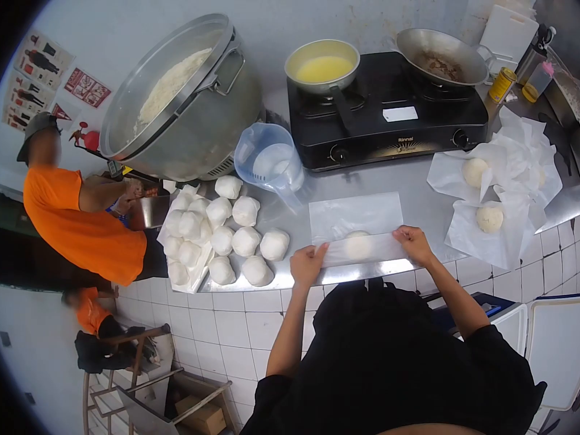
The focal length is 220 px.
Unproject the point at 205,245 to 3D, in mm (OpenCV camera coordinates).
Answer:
(-280, 91, 697)

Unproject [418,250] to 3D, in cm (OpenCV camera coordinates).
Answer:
(28.4, 7.6, 43.5)

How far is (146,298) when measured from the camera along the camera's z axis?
1.917m

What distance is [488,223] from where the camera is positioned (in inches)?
16.59

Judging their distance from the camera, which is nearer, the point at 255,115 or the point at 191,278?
the point at 255,115

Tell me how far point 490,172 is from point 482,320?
40.0 cm

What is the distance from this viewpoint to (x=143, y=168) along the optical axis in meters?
0.506

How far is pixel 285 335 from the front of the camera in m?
0.411

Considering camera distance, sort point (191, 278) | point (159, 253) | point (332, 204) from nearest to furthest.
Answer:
point (332, 204) → point (191, 278) → point (159, 253)

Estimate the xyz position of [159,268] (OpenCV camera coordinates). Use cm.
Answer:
(-64.5, 24.8, 93.4)

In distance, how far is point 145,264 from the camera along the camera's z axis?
90.5cm

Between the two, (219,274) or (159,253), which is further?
(159,253)

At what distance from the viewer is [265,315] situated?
1433 mm

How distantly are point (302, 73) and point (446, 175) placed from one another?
0.506 metres

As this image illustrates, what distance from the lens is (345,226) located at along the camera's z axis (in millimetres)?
575

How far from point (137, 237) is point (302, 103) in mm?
809

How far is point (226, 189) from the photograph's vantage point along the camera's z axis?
0.657 metres

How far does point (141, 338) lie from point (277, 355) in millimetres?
1857

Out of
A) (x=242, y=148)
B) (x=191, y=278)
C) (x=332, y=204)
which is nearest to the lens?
(x=242, y=148)

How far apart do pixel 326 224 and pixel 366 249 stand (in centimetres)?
13.0

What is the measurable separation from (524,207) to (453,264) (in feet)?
2.971

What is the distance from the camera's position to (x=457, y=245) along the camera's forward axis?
1.519 feet

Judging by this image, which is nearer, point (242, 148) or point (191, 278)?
point (242, 148)
